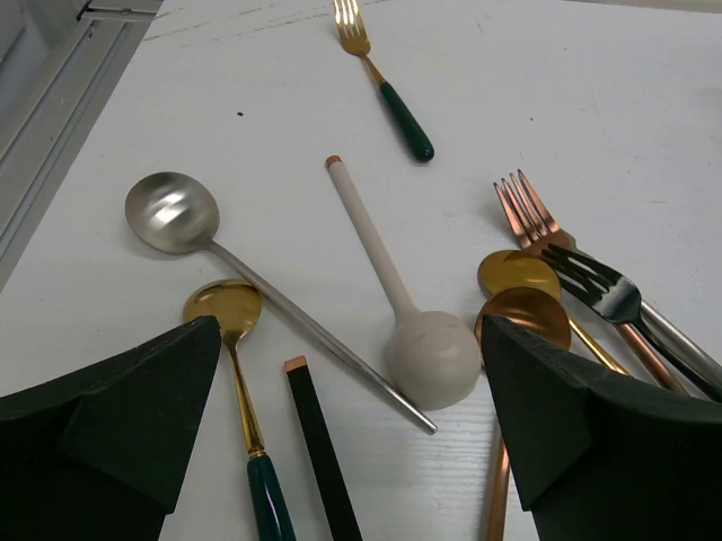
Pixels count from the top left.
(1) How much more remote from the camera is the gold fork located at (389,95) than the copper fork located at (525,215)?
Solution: The range offset of the gold fork located at (389,95) beyond the copper fork located at (525,215) is 5.8 cm.
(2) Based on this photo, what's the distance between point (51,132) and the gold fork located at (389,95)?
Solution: Measured in 3D, the distance from point (51,132) to the gold fork located at (389,95) is 24.8 cm.
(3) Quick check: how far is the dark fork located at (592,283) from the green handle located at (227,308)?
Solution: The estimated distance from the green handle located at (227,308) to the dark fork located at (592,283) is 19.7 cm.
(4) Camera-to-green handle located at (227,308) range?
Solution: Relative to the camera, the green handle located at (227,308) sits at a depth of 22.8 cm.
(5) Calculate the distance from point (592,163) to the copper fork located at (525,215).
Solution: The direct distance between point (592,163) and the copper fork located at (525,215) works out to 9.0 cm.
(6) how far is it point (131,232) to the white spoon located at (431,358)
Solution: A string stretched from point (131,232) to the white spoon located at (431,358) would measure 19.0 cm.
